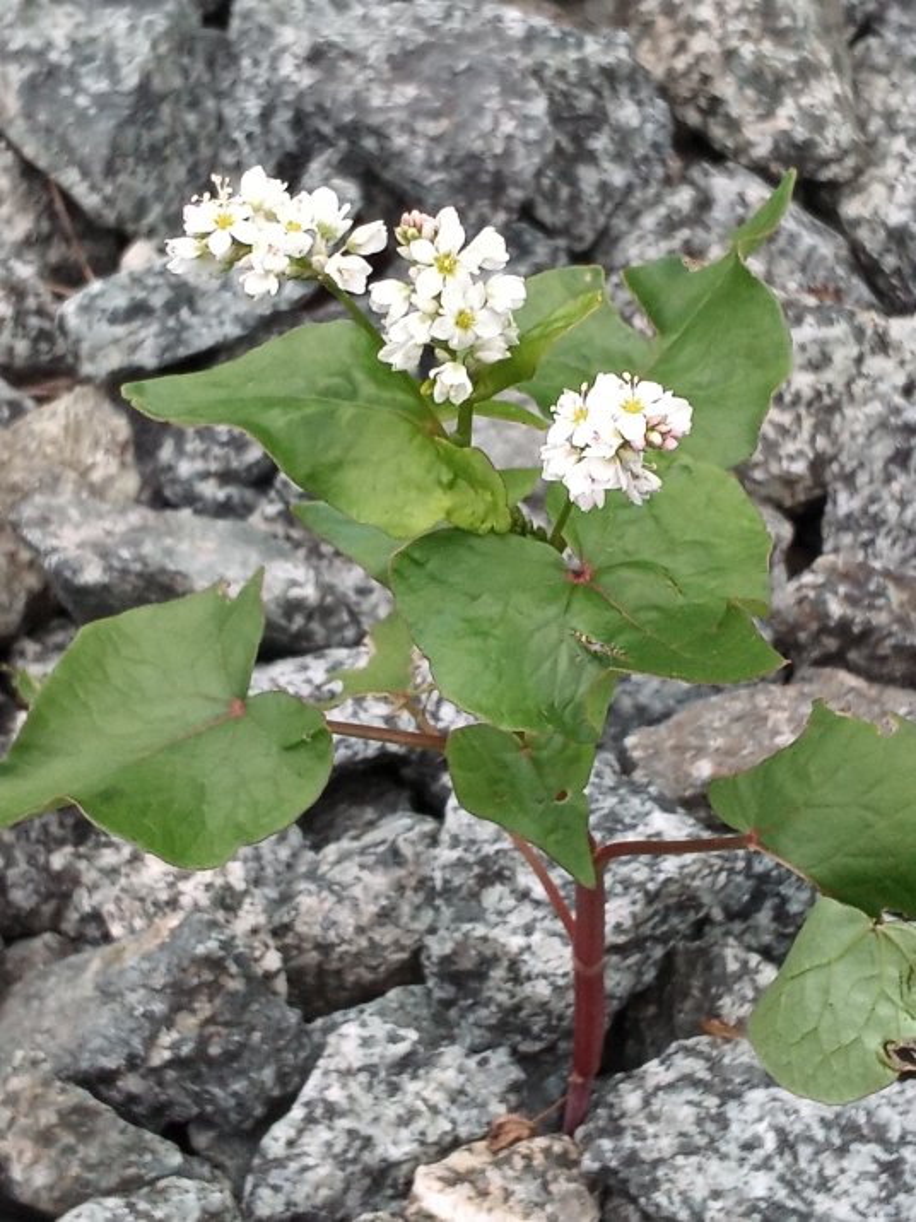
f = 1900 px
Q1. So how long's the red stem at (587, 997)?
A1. 3 cm

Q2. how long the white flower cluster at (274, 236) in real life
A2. 2 cm

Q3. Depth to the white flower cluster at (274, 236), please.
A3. 19 cm

